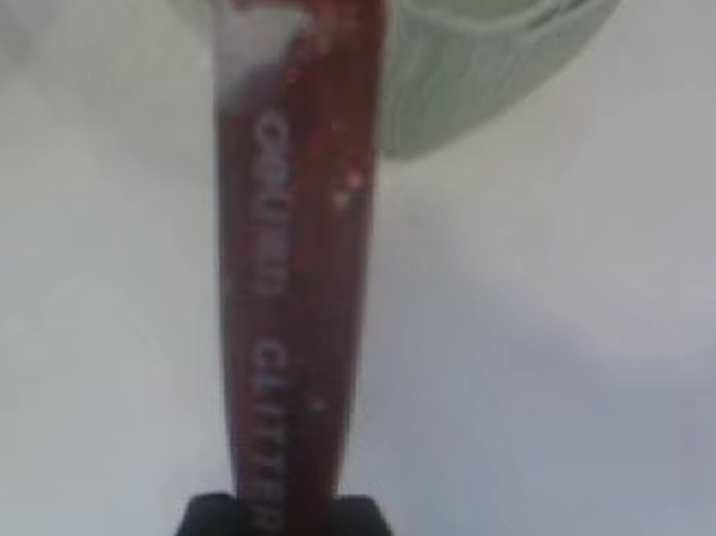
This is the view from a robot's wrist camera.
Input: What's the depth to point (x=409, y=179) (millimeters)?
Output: 469
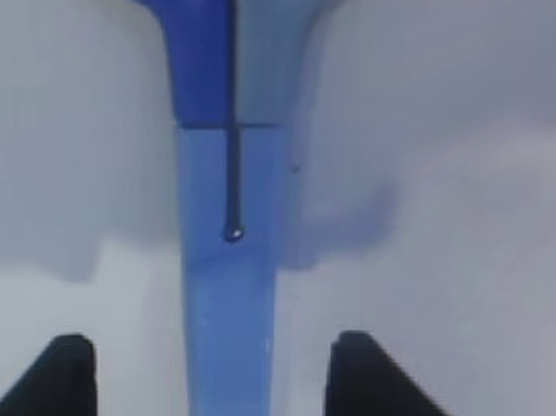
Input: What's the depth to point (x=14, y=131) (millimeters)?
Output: 142
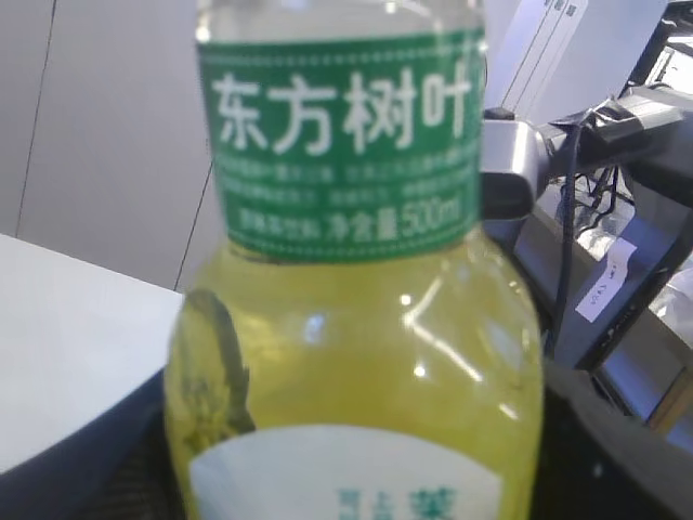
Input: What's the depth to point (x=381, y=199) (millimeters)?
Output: 77
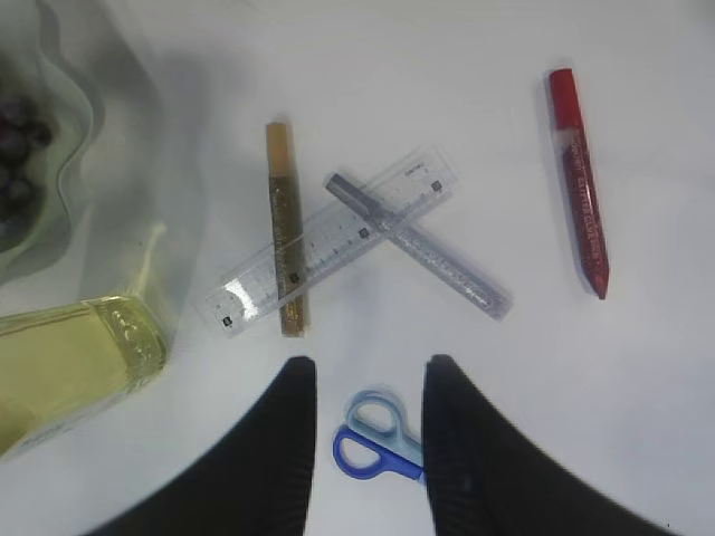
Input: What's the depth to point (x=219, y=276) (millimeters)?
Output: 352
